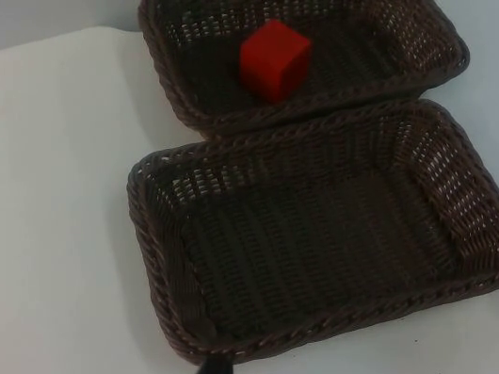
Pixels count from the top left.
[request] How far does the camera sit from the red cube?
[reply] approximately 21.3 inches
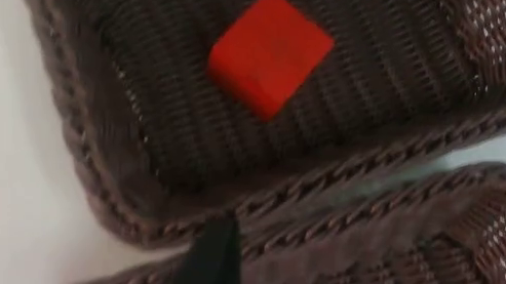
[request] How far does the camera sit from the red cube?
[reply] approximately 13.3 inches
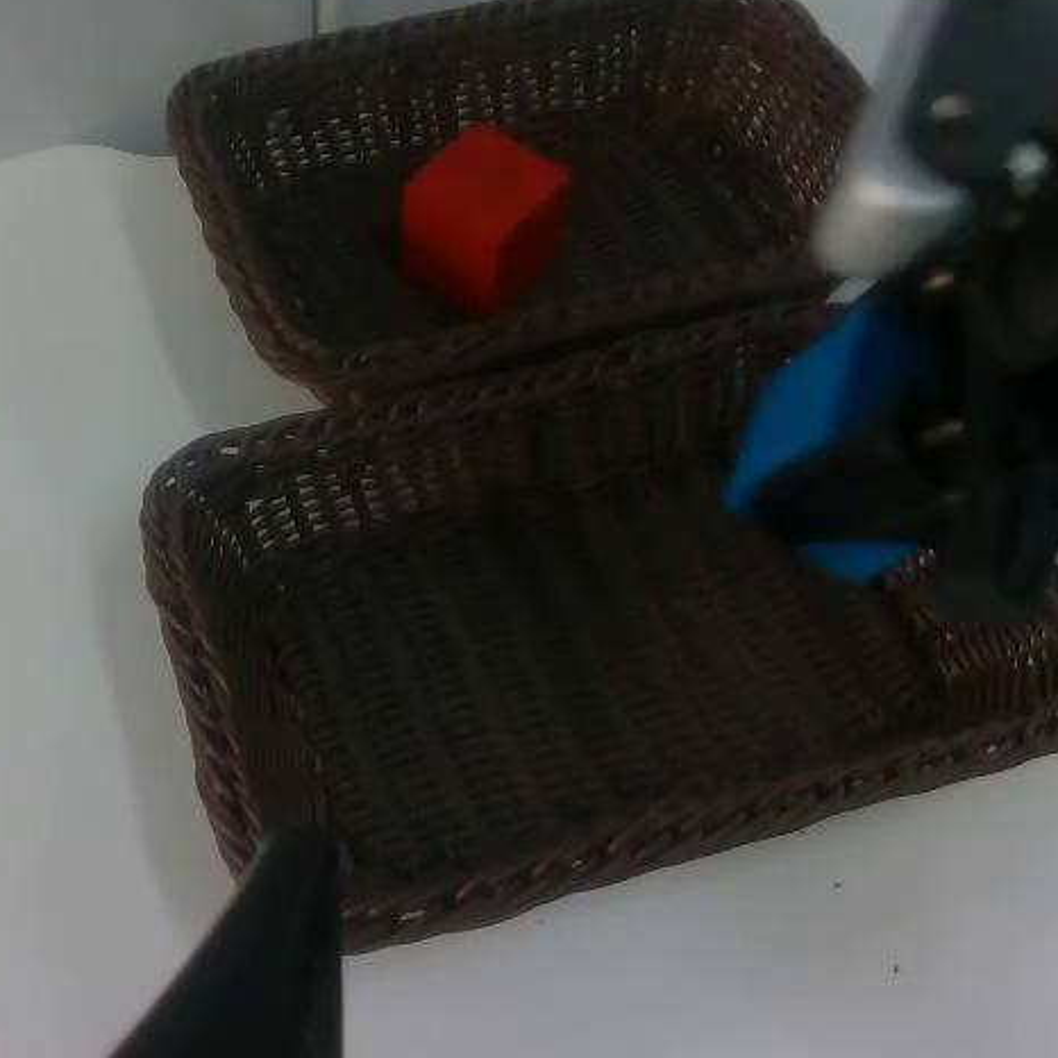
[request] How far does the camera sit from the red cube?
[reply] approximately 21.9 inches
